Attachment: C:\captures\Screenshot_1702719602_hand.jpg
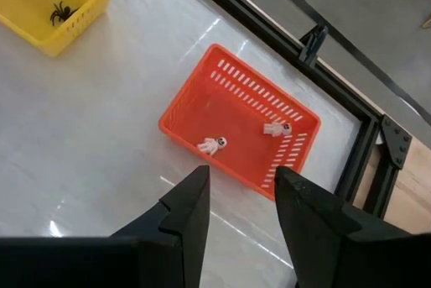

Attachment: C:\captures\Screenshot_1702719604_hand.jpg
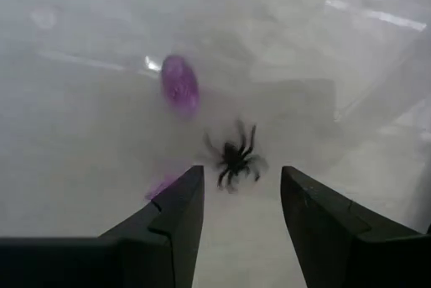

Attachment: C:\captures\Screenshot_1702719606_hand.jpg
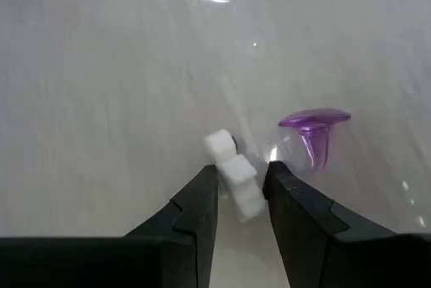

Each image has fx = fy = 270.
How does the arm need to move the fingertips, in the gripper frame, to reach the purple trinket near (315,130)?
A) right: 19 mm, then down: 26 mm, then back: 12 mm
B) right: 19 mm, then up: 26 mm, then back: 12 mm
B) right: 19 mm, then up: 26 mm, then back: 12 mm
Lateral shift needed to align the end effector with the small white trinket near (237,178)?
left: 6 mm
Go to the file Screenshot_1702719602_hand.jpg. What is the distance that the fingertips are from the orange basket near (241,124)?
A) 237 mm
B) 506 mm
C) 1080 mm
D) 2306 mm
A) 237 mm
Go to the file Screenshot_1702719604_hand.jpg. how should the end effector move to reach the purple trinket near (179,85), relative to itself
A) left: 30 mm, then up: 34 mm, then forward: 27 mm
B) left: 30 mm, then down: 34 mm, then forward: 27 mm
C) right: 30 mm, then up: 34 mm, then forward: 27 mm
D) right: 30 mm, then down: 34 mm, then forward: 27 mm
A) left: 30 mm, then up: 34 mm, then forward: 27 mm
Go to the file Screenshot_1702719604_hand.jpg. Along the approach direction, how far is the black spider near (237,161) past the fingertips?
28 mm
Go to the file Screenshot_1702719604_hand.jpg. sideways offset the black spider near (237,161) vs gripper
left: 4 mm
